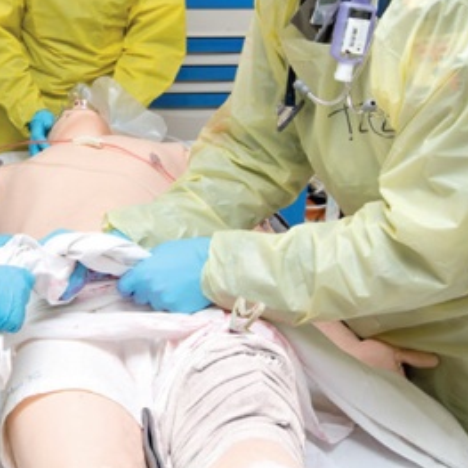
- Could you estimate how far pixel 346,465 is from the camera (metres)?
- 1.89 m
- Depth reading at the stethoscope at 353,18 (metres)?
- 1.75 m
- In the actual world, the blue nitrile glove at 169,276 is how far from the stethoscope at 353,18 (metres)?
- 0.43 m
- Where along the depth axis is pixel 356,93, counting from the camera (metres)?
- 1.81 m
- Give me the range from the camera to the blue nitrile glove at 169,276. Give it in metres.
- 1.91 m
